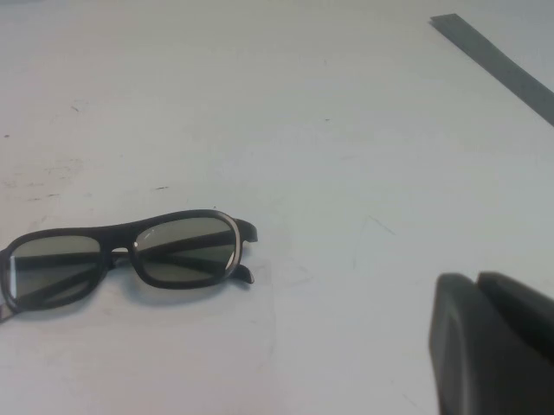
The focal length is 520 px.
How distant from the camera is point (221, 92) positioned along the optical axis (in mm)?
469

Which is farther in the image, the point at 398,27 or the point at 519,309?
the point at 398,27

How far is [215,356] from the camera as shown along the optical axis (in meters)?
0.263

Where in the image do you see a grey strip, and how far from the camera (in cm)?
[502, 65], 47.3 cm

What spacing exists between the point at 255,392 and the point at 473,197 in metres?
0.193

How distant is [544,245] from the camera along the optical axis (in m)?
0.306

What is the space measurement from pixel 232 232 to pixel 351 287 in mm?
74

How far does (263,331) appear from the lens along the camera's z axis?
272 millimetres

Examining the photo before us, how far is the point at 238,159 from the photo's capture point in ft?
1.276

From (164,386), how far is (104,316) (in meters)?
0.058

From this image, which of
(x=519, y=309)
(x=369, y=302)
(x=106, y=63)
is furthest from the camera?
(x=106, y=63)

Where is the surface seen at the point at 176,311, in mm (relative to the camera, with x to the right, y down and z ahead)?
(-51, 54, 286)

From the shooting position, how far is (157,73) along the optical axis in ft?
1.657

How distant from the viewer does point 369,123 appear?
1.362 ft

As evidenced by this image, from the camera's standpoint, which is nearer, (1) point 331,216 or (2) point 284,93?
(1) point 331,216

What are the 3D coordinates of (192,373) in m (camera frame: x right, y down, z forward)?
(-0.038, 0.078, 0.256)

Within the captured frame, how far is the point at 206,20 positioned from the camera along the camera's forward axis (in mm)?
598

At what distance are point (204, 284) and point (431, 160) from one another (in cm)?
19.2
